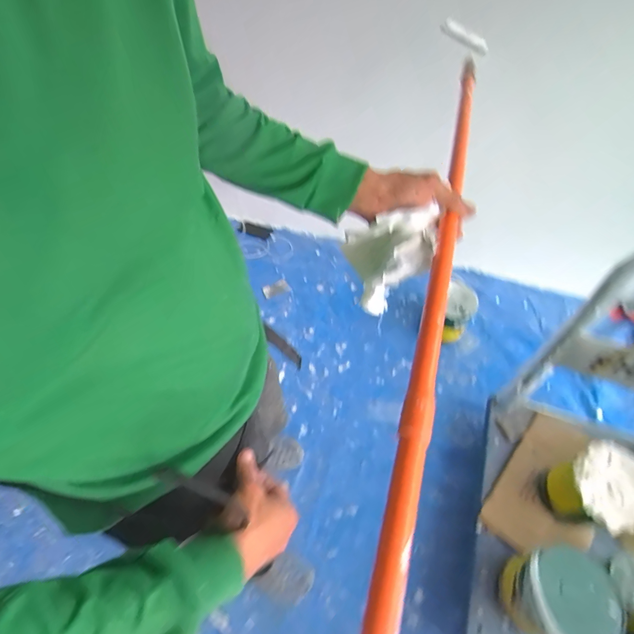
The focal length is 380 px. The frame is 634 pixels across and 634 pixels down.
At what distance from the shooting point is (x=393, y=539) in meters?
0.237

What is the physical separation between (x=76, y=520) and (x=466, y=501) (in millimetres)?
1107

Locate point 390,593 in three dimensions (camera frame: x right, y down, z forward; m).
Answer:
(0.042, 0.160, 0.221)

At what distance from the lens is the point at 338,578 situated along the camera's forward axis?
107.5cm

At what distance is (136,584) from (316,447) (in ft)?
3.515

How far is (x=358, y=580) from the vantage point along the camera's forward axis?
3.487 ft

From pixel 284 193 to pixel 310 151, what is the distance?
2.13 inches

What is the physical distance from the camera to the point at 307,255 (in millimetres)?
1810

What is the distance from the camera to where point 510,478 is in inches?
45.22

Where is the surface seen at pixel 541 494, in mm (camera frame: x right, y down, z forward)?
(634, 501, 1075)

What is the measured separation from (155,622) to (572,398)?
5.008 ft

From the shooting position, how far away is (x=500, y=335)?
1.550m

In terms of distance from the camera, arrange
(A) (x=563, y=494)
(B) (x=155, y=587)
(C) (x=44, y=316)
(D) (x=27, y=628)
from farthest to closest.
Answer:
(A) (x=563, y=494)
(B) (x=155, y=587)
(D) (x=27, y=628)
(C) (x=44, y=316)

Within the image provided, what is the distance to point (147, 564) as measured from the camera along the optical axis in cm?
29.3

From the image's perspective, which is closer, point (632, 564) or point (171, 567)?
point (171, 567)

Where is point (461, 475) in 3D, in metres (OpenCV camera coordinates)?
(0.464, 0.510, 1.227)

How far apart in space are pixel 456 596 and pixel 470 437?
464 mm

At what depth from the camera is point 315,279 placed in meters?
1.732

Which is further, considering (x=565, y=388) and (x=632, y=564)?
(x=565, y=388)

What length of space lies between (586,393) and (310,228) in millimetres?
1299

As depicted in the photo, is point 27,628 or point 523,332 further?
point 523,332

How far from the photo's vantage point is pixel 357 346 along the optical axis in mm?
1529

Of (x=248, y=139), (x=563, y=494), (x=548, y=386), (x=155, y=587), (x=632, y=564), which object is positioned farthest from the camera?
(x=548, y=386)
